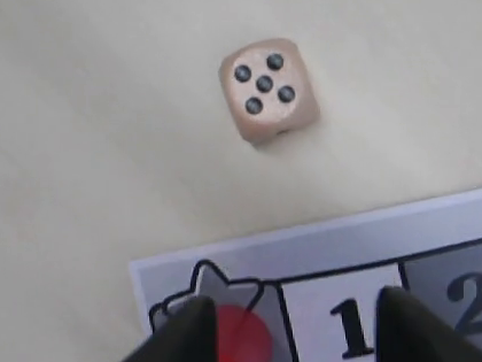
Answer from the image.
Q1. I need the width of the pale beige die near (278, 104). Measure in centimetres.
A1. Just about 2.9 cm.

